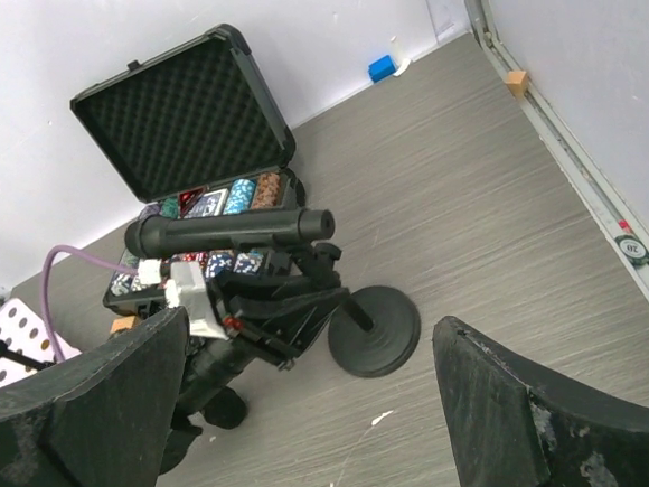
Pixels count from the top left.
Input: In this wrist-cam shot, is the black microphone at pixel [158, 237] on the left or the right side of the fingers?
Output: left
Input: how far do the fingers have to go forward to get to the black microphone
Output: 9.1 inches
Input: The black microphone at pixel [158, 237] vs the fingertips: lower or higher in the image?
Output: higher
